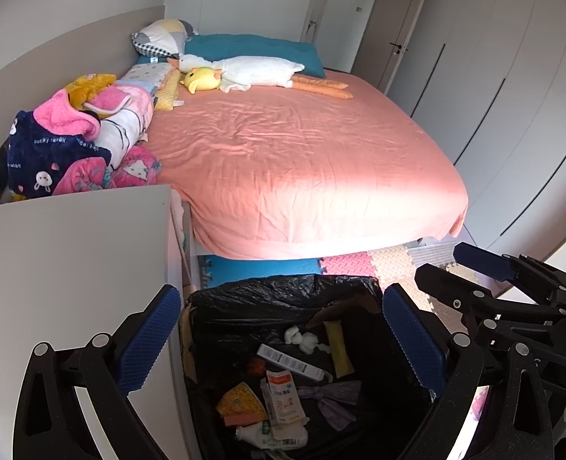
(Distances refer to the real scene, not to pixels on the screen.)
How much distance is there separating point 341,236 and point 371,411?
74.1 centimetres

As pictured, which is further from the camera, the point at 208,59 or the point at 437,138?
the point at 437,138

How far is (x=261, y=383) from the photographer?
417 millimetres

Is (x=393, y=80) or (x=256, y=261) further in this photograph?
(x=393, y=80)

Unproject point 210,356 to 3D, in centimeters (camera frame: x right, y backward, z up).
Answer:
(-13.2, -39.9, -23.3)

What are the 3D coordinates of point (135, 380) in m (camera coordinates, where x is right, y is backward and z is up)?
(-0.050, -0.061, -0.052)

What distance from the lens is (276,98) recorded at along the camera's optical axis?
121.0 centimetres

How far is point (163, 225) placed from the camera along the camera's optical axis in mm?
287

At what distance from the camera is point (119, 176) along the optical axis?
0.523m

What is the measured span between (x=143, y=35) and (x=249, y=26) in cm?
145.9

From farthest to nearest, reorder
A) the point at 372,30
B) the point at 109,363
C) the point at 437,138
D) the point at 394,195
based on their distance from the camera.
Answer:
the point at 372,30 > the point at 437,138 > the point at 394,195 > the point at 109,363

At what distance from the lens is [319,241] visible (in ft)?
3.375

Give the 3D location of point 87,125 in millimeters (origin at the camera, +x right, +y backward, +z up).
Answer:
(-410, -361, 214)

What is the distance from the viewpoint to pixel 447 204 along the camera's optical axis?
106.4 cm

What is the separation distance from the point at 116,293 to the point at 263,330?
12.23 inches

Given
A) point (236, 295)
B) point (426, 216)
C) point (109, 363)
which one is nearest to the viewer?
point (109, 363)

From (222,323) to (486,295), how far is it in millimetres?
381

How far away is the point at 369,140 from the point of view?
1.107 meters

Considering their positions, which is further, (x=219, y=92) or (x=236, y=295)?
(x=219, y=92)

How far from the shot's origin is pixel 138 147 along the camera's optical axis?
2.068 feet

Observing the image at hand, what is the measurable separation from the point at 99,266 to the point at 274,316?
0.295 metres

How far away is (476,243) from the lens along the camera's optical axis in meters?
1.574

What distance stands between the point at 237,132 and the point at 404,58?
7.482 feet
